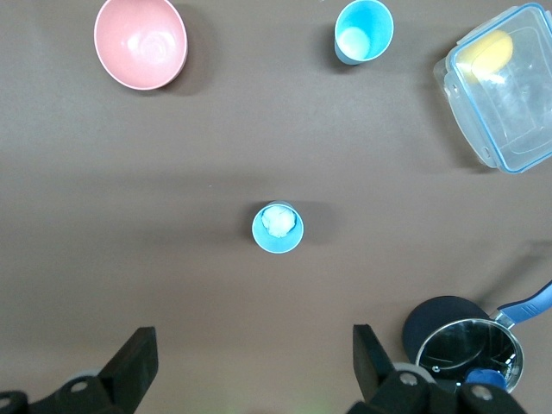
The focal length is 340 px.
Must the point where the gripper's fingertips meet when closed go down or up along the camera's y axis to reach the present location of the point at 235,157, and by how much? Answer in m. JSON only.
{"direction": "up", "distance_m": 0.146}

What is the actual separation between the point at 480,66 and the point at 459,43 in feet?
0.15

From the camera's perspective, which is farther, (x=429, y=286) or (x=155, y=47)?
(x=429, y=286)

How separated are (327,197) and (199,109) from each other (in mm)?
259

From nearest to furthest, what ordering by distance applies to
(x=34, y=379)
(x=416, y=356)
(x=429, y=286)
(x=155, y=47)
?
1. (x=155, y=47)
2. (x=416, y=356)
3. (x=429, y=286)
4. (x=34, y=379)

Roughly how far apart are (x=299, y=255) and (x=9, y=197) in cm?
53.1

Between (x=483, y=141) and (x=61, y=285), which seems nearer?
(x=483, y=141)

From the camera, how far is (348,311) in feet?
2.03

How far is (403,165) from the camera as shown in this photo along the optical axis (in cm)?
55.5

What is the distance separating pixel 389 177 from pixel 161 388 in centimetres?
60.8

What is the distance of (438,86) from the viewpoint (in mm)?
527

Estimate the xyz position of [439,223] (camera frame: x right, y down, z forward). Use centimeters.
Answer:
(27.9, 2.7, 57.5)

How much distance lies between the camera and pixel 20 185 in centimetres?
58.9

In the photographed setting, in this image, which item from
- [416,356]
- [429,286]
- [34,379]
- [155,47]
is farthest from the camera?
[34,379]

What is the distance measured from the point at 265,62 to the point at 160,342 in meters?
0.55

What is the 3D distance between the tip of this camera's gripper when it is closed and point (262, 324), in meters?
0.50

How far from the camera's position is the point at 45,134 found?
1.860 feet

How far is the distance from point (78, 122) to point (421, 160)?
579mm

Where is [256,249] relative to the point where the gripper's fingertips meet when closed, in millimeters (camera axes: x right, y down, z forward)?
(-28, 14, 436)

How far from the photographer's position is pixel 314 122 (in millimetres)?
546

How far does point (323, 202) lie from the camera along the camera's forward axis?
0.57 metres

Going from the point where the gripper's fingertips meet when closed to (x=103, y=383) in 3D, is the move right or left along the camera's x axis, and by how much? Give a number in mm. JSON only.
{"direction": "left", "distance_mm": 48}

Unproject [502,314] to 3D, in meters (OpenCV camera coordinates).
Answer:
(0.357, 0.169, 0.527)

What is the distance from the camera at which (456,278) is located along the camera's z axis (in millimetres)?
596

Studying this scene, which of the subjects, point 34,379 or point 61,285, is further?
point 34,379

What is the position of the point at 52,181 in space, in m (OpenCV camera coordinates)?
(-0.399, -0.047, 0.585)

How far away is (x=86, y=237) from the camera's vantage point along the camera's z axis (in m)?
0.61
